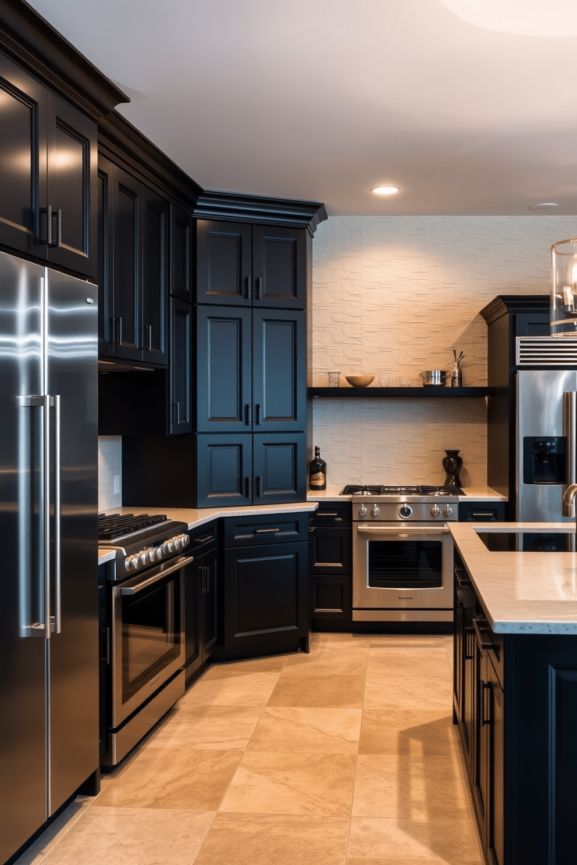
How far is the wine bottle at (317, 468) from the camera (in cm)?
550.4
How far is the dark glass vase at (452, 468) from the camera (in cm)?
550.8
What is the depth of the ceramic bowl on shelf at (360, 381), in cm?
539.8
